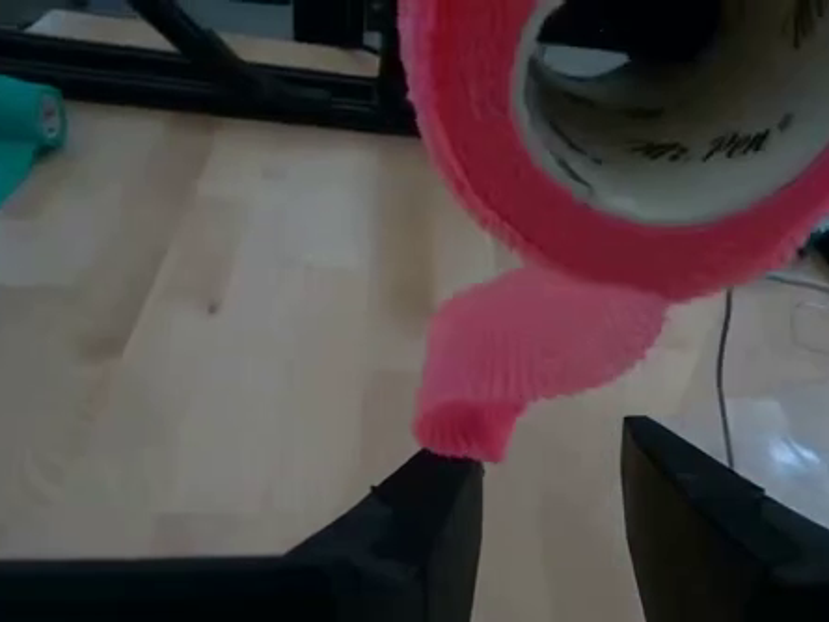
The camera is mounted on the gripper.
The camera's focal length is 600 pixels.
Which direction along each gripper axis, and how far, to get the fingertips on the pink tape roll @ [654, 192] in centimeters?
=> 0.8 right, 4.7 up and 2.7 back
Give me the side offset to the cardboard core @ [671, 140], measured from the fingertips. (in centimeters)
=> 1.3 right
